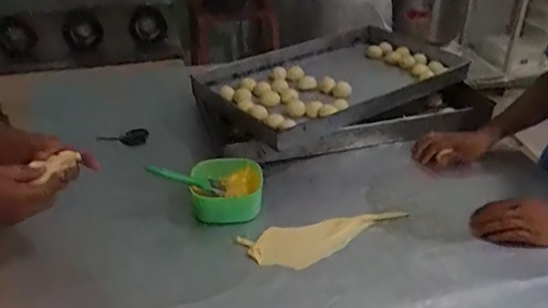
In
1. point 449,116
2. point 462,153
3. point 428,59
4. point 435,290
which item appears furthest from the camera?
point 428,59

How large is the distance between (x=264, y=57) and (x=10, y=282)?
0.851m

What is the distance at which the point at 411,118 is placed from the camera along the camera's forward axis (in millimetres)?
1207

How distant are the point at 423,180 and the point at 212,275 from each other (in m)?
0.491

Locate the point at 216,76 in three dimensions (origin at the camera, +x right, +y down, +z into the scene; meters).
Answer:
(-0.143, -0.194, 1.284)

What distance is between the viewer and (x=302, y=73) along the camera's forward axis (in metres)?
1.338

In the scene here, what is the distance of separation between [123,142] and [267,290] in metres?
0.633

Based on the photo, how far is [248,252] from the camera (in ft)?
2.869

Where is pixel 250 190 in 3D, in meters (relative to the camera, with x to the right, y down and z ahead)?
(-0.048, 0.072, 1.020)

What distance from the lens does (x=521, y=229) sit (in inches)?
34.82

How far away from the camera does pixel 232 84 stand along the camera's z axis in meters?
1.349

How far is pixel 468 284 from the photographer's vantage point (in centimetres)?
81.0

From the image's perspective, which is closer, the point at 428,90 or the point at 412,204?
the point at 412,204

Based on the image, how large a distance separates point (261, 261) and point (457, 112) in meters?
0.655

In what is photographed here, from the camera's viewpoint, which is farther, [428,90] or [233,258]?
[428,90]

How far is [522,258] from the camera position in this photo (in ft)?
2.803

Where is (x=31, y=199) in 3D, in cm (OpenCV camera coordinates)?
(-32.5, 6.1, 68.4)

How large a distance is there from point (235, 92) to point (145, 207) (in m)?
0.424

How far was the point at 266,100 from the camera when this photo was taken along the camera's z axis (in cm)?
123.3

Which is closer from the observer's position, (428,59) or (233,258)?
(233,258)

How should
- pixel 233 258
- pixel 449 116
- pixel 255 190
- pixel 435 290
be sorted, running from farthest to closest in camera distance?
pixel 449 116 > pixel 255 190 > pixel 233 258 > pixel 435 290

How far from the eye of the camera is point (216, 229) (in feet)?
3.151

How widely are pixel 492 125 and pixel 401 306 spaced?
21.58 inches
